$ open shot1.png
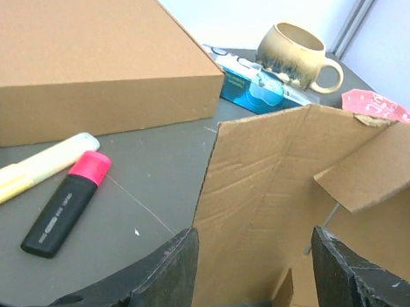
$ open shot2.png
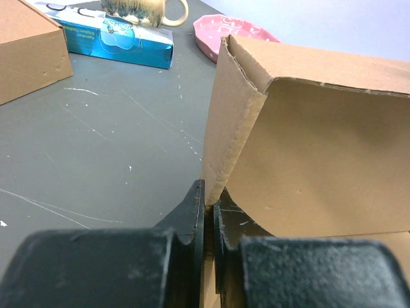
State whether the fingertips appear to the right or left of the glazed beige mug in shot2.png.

right

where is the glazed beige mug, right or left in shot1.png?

right

